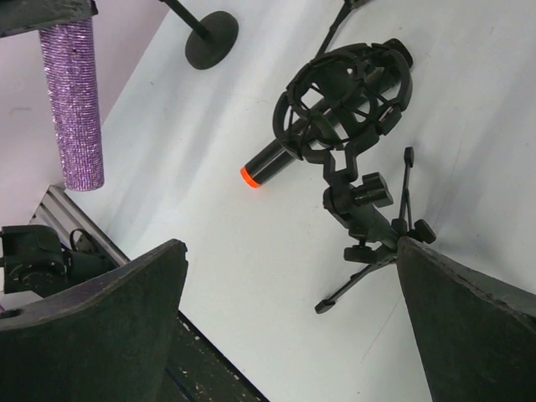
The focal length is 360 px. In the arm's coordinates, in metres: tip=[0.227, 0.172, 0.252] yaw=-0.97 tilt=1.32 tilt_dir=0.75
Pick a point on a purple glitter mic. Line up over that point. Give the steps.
Purple glitter mic: at (66, 39)
Going straight down, the gripper lands at: (416, 305)
Error right in the picture ≈ -0.197 m
Error up in the picture ≈ 0.192 m
Picture right, in the arm's axes = (cos(yaw), sin(yaw)) = (cos(-0.97), sin(-0.97)) = (0.565, -0.825)
Picture up, in the arm's axes = (-sin(yaw), cos(yaw)) = (0.825, 0.565)
Move = error right × picture right + error up × picture up = -0.197 × (0.565, -0.825) + 0.192 × (0.825, 0.565) = (0.047, 0.271) m
Target = tip + move = (0.227, 0.172) + (0.047, 0.271) = (0.274, 0.443) m
Length of the move = √(0.047² + 0.271²) = 0.275 m
Already lined up (within 0.02 m)? 0.275 ≥ 0.02, so no
